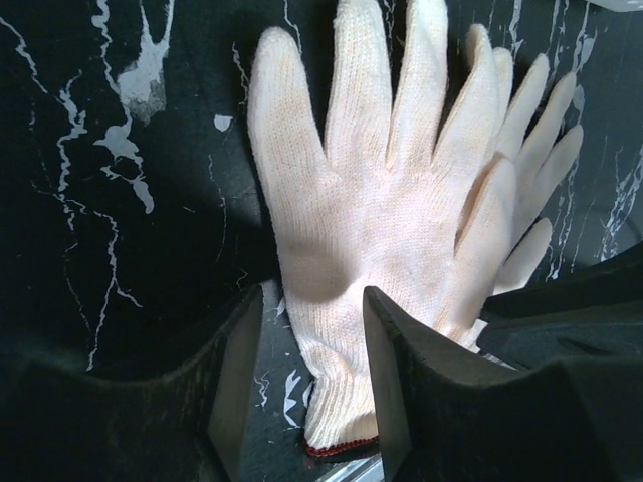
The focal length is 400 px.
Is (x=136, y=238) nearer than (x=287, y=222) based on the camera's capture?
Yes

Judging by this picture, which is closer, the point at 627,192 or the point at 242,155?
the point at 242,155

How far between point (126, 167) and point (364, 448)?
16.9 cm

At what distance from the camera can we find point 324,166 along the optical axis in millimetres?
142

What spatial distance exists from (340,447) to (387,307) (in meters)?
0.11

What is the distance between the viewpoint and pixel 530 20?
19.4cm

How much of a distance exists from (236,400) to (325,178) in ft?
0.26

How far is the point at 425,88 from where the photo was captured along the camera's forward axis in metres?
0.15

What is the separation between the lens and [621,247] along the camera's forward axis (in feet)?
1.27

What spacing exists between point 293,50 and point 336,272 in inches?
3.12

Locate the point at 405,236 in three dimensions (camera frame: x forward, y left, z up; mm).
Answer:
(178, -41, 4)

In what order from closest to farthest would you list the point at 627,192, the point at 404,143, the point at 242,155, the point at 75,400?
the point at 75,400 → the point at 242,155 → the point at 404,143 → the point at 627,192

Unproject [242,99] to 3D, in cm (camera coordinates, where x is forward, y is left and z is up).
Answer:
(12.5, 2.3, 4.6)

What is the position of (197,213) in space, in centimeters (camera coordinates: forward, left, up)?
(12.9, 3.8, 1.0)

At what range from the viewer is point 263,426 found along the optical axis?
0.18 metres

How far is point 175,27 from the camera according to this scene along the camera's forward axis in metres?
0.11

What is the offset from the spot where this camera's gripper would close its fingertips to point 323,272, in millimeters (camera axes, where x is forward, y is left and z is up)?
(2, -4, 8)

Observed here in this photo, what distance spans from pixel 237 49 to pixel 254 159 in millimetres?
33

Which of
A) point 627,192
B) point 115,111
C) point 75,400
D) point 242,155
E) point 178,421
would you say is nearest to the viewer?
point 75,400

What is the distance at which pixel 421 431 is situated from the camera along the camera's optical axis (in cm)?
7.1

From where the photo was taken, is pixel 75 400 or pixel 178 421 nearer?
pixel 75 400

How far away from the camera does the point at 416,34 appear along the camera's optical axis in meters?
0.14

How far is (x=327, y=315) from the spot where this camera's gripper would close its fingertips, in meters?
0.01

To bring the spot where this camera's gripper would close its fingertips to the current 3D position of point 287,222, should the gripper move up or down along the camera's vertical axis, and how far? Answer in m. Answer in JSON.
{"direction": "up", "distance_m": 0.027}

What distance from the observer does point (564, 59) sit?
8.76 inches

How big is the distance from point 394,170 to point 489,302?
10.3cm

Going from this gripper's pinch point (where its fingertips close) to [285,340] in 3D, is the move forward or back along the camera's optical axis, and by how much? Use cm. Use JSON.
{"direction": "forward", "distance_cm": 2.0}
